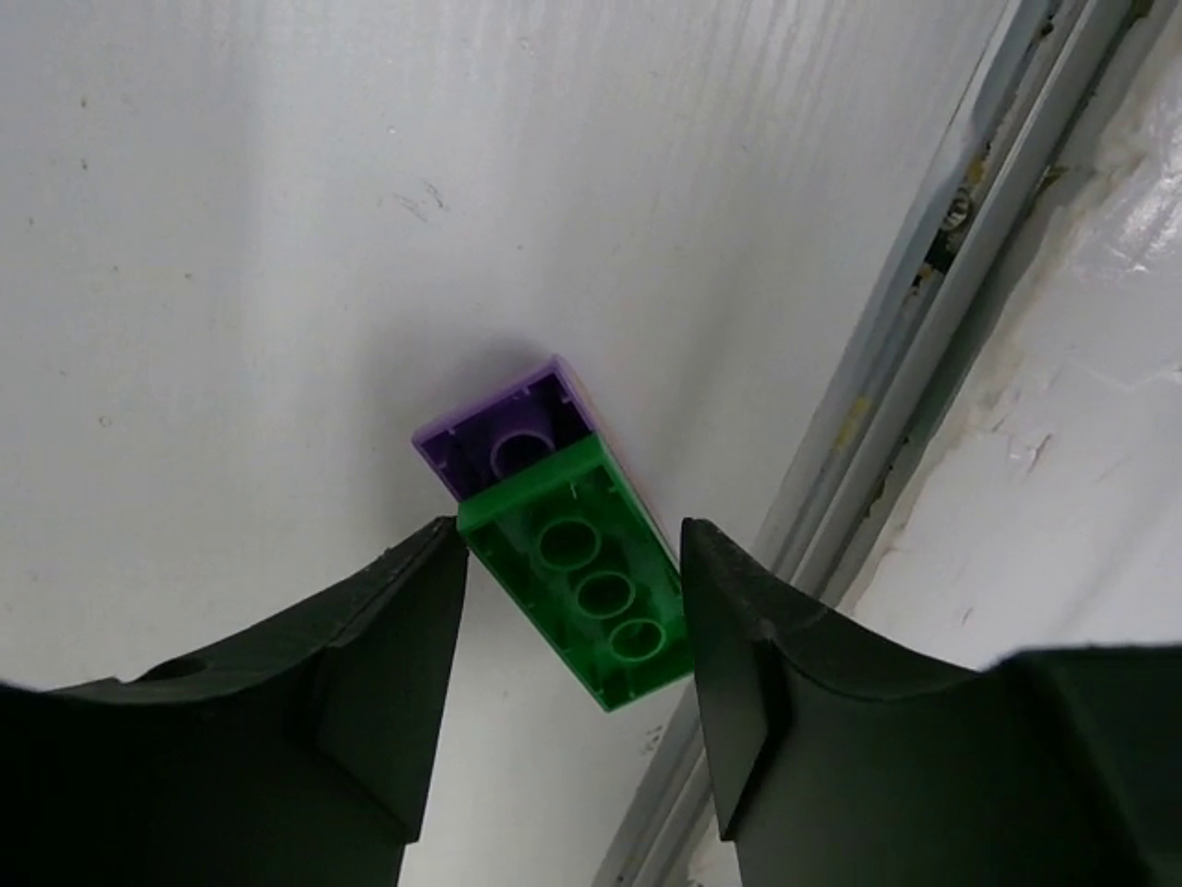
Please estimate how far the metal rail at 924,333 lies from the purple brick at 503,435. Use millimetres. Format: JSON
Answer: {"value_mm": 108}
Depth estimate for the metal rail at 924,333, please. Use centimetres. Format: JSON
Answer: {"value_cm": 18}
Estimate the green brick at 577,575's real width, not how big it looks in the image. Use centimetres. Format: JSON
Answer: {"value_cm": 3}
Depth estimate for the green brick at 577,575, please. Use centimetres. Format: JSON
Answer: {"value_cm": 15}
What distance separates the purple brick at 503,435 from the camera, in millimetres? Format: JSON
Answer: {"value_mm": 137}
